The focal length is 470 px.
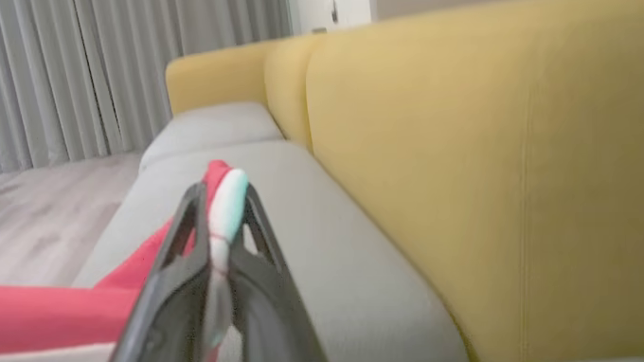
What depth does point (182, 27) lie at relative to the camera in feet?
11.22

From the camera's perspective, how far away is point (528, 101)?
20.27 inches

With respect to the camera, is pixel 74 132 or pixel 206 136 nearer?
pixel 206 136

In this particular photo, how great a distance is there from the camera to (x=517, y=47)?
53.1cm

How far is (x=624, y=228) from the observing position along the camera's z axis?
1.755 feet

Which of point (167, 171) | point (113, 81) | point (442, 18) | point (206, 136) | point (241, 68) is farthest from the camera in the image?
point (113, 81)

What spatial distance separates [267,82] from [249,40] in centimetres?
124.4

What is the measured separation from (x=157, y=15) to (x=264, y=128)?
2.10 meters

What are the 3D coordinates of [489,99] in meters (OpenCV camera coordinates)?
(0.174, -0.088, 0.546)

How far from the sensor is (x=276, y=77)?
2124 mm

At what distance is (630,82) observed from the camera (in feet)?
1.64

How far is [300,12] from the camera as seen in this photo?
3074 mm

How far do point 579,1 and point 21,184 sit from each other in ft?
10.89

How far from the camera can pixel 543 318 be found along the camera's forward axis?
0.56 metres

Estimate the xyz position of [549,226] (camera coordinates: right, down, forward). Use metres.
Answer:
(0.224, 0.045, 0.533)

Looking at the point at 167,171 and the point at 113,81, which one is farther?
the point at 113,81

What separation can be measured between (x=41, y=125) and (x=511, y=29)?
3710mm

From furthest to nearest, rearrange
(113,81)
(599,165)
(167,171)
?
(113,81) > (167,171) > (599,165)

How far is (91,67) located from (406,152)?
3.31 m

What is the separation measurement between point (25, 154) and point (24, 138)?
0.437 feet

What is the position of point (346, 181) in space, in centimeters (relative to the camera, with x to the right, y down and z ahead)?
(5.4, 0.1, 117.4)

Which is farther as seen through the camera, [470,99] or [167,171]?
[167,171]

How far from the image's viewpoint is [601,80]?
49.9cm
